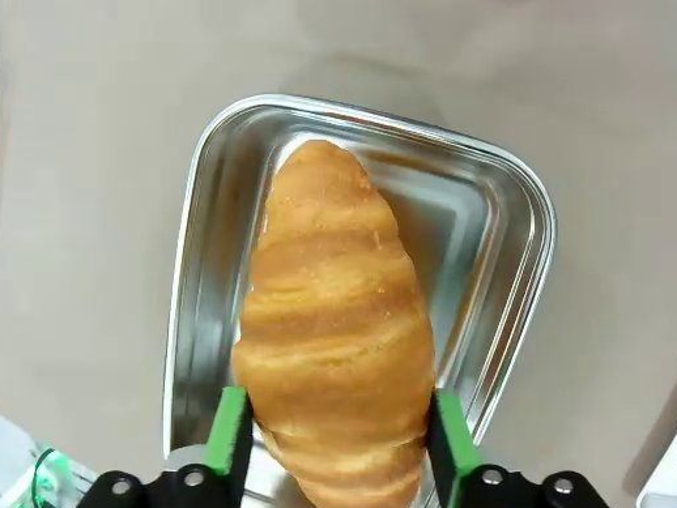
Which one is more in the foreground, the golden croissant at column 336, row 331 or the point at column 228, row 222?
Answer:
The golden croissant at column 336, row 331
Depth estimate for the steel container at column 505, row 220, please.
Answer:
About 19.6 centimetres
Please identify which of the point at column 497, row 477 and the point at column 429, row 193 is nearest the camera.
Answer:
The point at column 497, row 477
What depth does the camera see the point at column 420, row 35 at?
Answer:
About 18.6 centimetres
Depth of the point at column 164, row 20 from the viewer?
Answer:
About 20.4 centimetres
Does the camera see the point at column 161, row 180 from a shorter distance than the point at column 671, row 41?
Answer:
No
